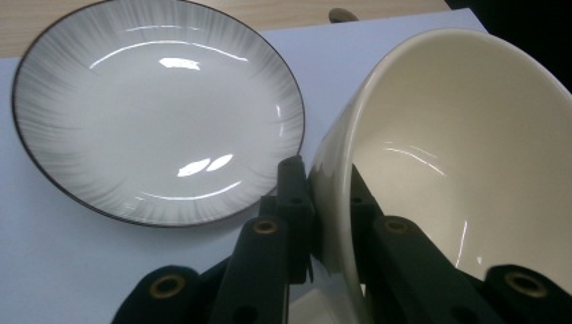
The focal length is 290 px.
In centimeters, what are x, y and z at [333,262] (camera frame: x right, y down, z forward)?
(1.2, 2.5, 7.4)

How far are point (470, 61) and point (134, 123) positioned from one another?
0.200m

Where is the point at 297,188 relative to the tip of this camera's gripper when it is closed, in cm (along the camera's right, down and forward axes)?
(-0.6, 0.0, -2.9)

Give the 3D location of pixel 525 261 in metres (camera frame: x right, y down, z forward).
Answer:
(0.084, 0.035, 0.102)

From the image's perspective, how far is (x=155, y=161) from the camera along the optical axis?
0.654 feet

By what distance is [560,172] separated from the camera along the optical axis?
98 mm

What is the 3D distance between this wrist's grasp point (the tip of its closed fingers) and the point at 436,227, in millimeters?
63

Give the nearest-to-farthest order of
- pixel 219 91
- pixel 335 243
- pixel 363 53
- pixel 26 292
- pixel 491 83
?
pixel 335 243, pixel 491 83, pixel 26 292, pixel 219 91, pixel 363 53

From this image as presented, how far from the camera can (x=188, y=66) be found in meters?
0.235

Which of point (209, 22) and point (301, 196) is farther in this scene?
point (209, 22)

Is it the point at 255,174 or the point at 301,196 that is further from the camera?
the point at 255,174

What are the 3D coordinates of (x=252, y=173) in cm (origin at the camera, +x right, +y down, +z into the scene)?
(-2.4, 0.8, 21.3)

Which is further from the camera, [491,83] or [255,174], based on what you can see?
[255,174]

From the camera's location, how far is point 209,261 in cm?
19.2

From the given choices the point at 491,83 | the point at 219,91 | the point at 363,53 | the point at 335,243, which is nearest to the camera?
the point at 335,243

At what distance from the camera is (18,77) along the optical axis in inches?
6.51

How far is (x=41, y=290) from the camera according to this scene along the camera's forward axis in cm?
15.8

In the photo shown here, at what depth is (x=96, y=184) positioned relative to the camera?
170 millimetres

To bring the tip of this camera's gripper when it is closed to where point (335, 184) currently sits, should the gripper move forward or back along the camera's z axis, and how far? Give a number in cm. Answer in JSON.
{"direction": "back", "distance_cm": 4.0}

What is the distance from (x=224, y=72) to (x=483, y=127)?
0.192m

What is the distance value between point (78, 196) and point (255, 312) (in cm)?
14.8

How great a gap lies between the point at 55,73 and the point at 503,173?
0.250 meters

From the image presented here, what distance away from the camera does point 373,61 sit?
1.068 feet

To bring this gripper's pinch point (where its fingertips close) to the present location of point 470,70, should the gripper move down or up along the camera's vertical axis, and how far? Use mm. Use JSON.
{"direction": "up", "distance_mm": 38}

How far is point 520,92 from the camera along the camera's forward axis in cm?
9.8

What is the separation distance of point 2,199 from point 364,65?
31.8cm

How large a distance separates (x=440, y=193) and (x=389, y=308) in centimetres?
8.8
